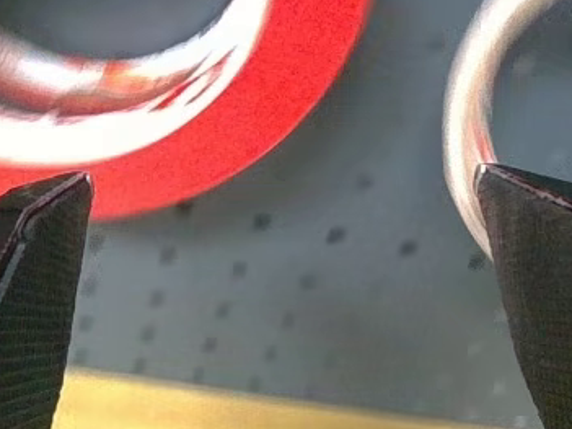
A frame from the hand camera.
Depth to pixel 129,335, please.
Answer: 24.6 centimetres
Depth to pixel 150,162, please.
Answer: 14.2 centimetres
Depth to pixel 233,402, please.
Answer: 27.9 centimetres
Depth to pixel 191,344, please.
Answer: 25.3 centimetres
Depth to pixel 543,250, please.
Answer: 8.7 centimetres
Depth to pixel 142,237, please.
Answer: 20.4 centimetres
